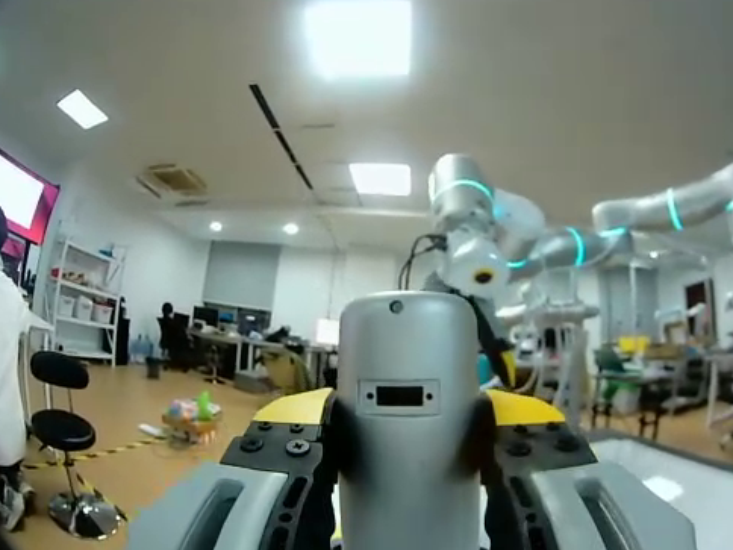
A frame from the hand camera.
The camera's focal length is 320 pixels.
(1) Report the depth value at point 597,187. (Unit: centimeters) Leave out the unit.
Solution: 267
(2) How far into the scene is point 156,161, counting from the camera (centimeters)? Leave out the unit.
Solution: 309
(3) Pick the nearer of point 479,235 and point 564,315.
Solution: point 479,235
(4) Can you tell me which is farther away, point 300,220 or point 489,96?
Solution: point 300,220
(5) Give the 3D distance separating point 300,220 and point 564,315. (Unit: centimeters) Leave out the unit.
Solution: 371
